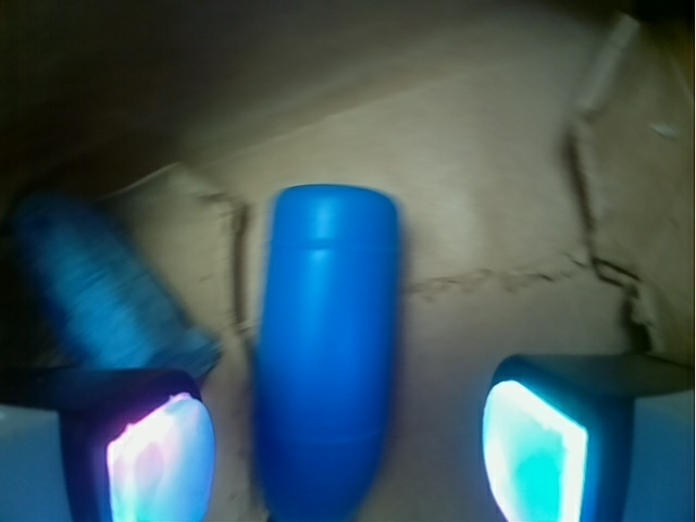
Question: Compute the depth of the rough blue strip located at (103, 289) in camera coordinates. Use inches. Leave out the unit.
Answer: 3.7

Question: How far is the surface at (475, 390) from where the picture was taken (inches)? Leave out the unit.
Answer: 3.9

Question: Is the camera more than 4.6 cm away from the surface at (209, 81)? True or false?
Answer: true

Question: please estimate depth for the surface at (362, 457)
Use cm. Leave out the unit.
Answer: 7.8

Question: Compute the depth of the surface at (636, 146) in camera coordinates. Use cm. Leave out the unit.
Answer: 9.3

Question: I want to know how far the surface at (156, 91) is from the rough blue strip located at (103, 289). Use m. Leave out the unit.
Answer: 0.066

